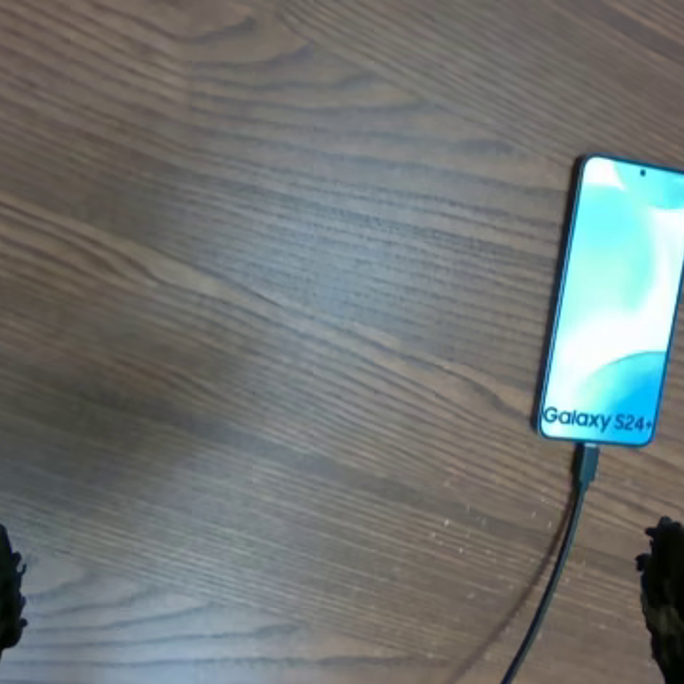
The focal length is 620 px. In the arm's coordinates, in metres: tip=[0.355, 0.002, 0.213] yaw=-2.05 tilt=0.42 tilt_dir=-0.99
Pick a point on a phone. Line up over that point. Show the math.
Phone: pixel (637, 198)
Where the gripper would land: (217, 368)
Gap right in the picture ~ 0.226 m
Gap up in the picture ~ 0.092 m
Picture right, in the arm's axes = (cos(yaw), sin(yaw)) = (cos(-2.05), sin(-2.05)) = (-0.461, -0.887)
Picture up, in the arm's axes = (-sin(yaw), cos(yaw)) = (0.887, -0.461)
Move = gap right * picture right + gap up * picture up = 0.226 * (-0.461, -0.887) + 0.092 * (0.887, -0.461) = (-0.023, -0.243) m
Target = tip + move = (0.355, 0.002) + (-0.023, -0.243) = (0.332, -0.241) m
Distance to move = sqrt((-0.023)**2 + (-0.243)**2) = 0.244 m
Lined up to begin with (within 0.02 m)? 0.244 >= 0.02, so no
